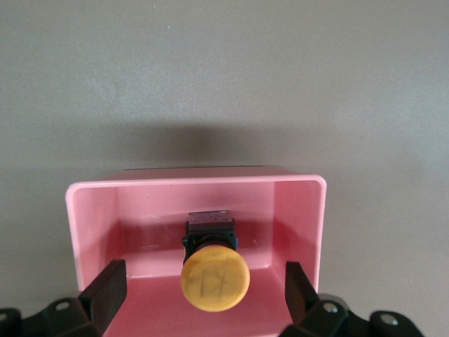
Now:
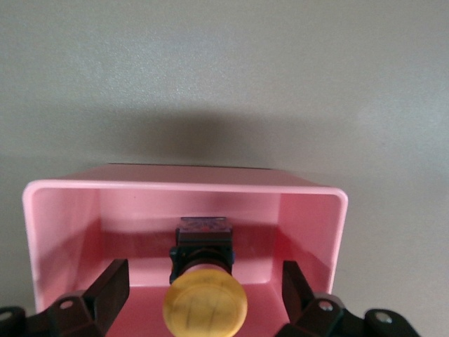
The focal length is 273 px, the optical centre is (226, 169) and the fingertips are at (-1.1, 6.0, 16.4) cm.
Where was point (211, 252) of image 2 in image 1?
[217, 237]
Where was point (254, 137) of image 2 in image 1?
[248, 139]
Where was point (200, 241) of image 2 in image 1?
[207, 229]
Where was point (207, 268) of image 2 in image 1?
[215, 247]
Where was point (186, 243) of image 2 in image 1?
[196, 232]
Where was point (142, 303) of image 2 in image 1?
[159, 290]
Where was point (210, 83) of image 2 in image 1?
[206, 96]
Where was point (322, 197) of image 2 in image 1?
[304, 183]
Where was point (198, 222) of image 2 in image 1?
[205, 216]
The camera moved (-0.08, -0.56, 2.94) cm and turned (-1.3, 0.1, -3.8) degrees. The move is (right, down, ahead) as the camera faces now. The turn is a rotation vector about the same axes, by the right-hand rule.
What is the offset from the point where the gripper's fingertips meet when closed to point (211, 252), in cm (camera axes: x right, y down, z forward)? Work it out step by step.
In image 1: (217, 237)
Lens distortion: small
With the camera's turn undone = (217, 237) rotated by (1.3, -0.1, 3.8) degrees = (212, 230)
Disparity in y = 230 - 252 = -22 px
Pixels from centre = 230 - 169 = 61 px
Depth = (focal length × move down - pixels from centre × move ahead) / disparity = (273 × (-0.56) - 61 × 2.94) / (-22) = (-152.88 - 179.34) / (-22) = -332.22 / (-22) = 15.1 cm
Right of the camera = (x - centre x) × depth / focal length = (211 - 226) × 15.1 / 273 = -0.8 cm
Down from the camera = (y - centre y) × depth / focal length = (252 - 169) × 15.1 / 273 = 4.6 cm
Offset = (right, down, depth) - fingertips = (-0.8, 4.6, 15.1) - (-1.1, 6.0, 16.4) = (0.3, -1.4, -1.3) cm
Between the fingers? maybe
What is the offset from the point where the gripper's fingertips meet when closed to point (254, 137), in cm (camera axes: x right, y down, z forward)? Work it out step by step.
In image 1: (248, 139)
Lens distortion: small
With the camera's turn undone = (248, 139) rotated by (1.3, -0.1, 3.8) degrees = (250, 134)
Disparity in x = 250 - 254 = -4 px, too small to triangulate
Depth by eye ≈ 18.9 cm
Right of the camera = (x - centre x) × depth / focal length = (254 - 226) × 18.9 / 273 = 1.9 cm
Down from the camera = (y - centre y) × depth / focal length = (137 - 169) × 18.9 / 273 = -2.2 cm
Offset = (right, down, depth) - fingertips = (1.9, -2.2, 18.9) - (-1.1, 6.0, 16.4) = (3.0, -8.2, 2.5) cm
Between the fingers? no
